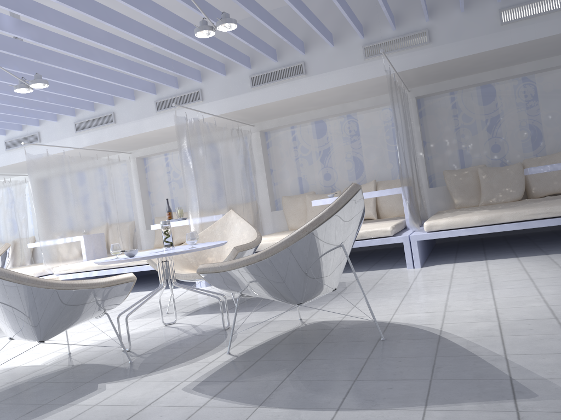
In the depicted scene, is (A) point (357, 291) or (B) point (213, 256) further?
(B) point (213, 256)

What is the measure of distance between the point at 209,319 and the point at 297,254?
143cm

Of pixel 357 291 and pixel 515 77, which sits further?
pixel 515 77

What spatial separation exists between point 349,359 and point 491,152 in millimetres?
4845

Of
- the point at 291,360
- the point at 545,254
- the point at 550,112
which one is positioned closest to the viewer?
the point at 291,360

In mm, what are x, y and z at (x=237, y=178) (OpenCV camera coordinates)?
(-554, -413, 6255)

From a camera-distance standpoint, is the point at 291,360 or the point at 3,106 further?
the point at 3,106

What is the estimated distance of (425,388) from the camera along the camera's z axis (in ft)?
5.44

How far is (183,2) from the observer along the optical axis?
3902 millimetres

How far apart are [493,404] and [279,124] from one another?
18.9 feet

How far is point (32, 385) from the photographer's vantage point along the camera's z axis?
2.40 m

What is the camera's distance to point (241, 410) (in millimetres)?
1701

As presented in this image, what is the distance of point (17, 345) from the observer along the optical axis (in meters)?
3.47

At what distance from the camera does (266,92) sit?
231 inches

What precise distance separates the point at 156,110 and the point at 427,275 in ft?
13.9

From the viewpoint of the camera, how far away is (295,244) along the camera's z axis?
7.11ft

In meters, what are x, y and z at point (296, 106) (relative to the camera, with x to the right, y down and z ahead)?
(0.20, -1.34, 6.28)

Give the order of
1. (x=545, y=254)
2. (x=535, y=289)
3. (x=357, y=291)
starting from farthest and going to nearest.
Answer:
(x=545, y=254) → (x=357, y=291) → (x=535, y=289)

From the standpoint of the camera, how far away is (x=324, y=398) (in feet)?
5.58

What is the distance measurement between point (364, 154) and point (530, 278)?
12.2 feet

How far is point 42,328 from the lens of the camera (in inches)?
91.0

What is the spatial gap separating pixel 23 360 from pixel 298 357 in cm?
184

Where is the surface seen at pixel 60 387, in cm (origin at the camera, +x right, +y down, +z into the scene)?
(-104, 84, 229)
